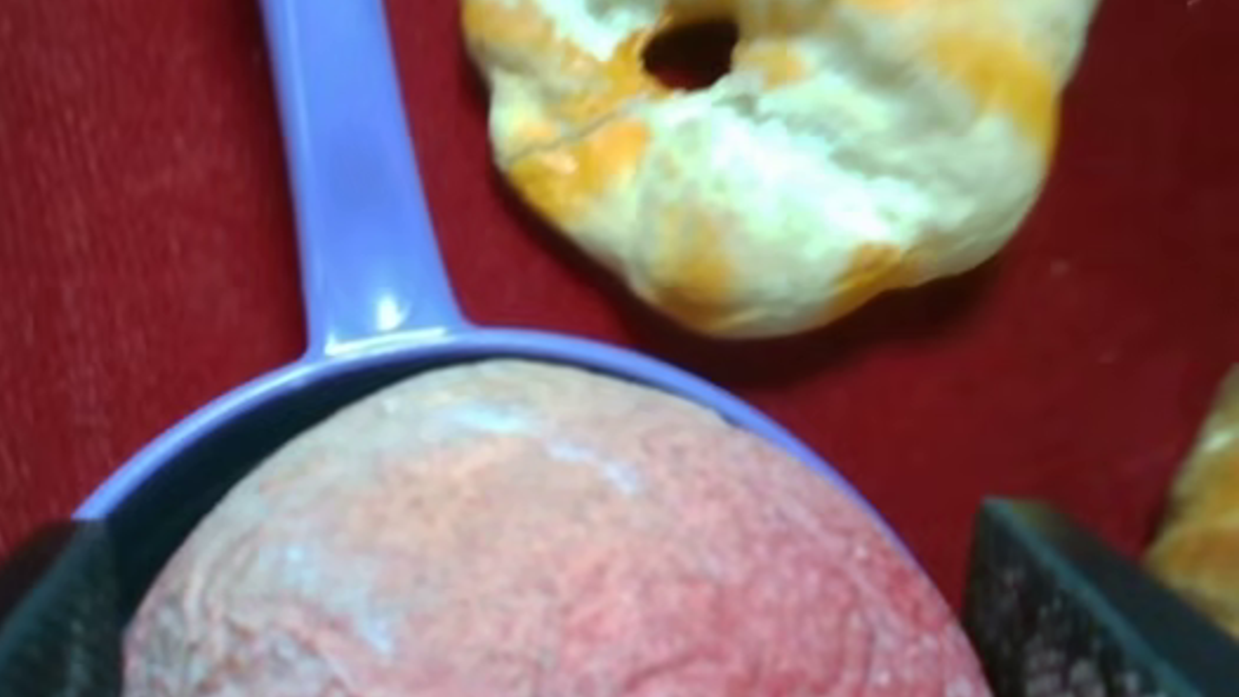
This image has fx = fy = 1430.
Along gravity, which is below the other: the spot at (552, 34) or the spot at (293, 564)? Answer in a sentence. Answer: Of the spot at (552, 34) and the spot at (293, 564), the spot at (552, 34) is lower.
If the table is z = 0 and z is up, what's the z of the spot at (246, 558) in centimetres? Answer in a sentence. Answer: The spot at (246, 558) is 13.8 cm above the table.
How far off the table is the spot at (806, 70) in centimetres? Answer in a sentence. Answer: The spot at (806, 70) is 3.0 cm above the table.
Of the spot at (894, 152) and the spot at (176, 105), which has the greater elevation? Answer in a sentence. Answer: The one that's higher is the spot at (894, 152).
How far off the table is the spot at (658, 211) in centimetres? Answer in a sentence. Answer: Relative to the table, the height of the spot at (658, 211) is 2.1 cm.
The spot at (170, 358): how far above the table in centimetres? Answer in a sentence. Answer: The spot at (170, 358) is 0.0 cm above the table.
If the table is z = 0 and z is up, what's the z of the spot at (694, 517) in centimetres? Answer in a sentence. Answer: Measured up from the table, the spot at (694, 517) is at 14.5 cm.
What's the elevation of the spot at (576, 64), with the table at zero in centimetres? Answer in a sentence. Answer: Measured up from the table, the spot at (576, 64) is at 1.5 cm.
